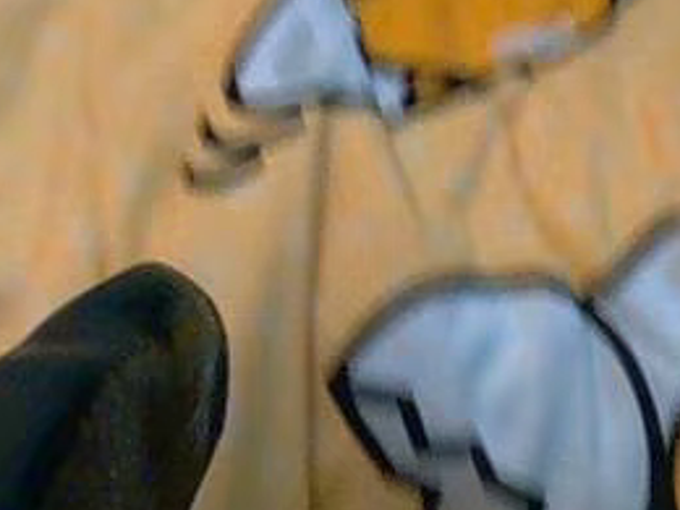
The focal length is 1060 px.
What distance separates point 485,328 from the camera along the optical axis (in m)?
0.33

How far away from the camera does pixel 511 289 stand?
0.34 metres

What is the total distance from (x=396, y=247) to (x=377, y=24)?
122mm

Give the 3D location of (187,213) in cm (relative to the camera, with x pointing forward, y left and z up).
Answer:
(33.4, 4.6, 1.3)

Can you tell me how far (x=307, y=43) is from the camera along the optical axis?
15.72 inches

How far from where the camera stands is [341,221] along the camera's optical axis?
0.34m

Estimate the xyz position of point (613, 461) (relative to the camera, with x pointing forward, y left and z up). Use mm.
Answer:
(332, -88, -66)

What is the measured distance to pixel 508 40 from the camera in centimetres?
42.1

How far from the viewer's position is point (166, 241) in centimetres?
33.0

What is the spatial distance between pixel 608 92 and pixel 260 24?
0.14 metres

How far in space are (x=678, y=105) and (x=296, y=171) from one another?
0.16 meters

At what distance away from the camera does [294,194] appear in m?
0.34

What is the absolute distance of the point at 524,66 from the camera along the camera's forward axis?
1.339ft

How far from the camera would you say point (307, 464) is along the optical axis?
325 millimetres

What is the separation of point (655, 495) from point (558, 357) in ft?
0.18

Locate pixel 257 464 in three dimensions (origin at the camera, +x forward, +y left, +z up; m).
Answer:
(0.322, 0.023, -0.062)
